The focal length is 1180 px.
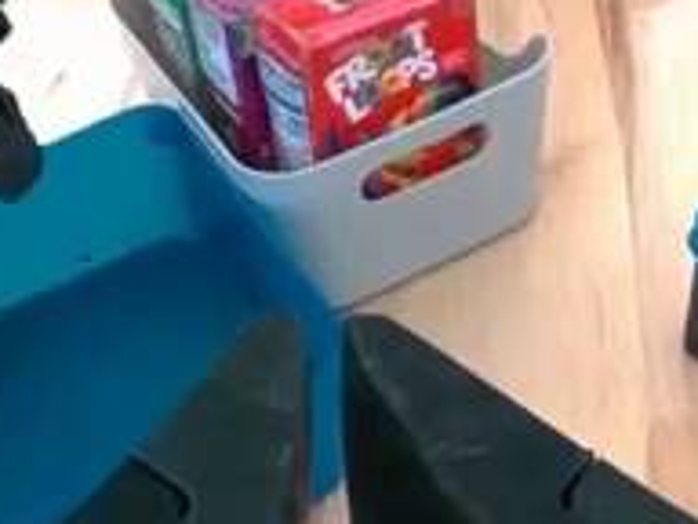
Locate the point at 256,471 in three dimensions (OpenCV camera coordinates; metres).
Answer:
(-0.006, 0.013, 0.075)

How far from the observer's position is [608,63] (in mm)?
592

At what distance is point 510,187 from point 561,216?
35 millimetres

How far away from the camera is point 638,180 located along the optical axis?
52.5 cm

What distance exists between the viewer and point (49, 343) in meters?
0.50

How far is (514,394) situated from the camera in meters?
0.45

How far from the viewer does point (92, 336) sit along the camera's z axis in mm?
503

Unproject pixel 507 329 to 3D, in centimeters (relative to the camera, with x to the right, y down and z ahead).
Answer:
(6.0, 2.5, 47.2)

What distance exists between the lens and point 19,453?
0.46 metres

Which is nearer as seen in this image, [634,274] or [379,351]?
[379,351]

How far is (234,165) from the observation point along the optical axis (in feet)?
1.47

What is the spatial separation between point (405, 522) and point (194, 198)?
44.8 cm

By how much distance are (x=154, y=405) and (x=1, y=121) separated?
168mm

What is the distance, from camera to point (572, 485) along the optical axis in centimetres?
7.4

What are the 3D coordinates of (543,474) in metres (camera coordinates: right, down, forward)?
(0.012, 0.013, 0.076)

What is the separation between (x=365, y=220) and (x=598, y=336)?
98mm

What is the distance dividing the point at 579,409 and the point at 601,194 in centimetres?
11.9

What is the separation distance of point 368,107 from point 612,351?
129 mm

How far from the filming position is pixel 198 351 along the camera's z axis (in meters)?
0.49
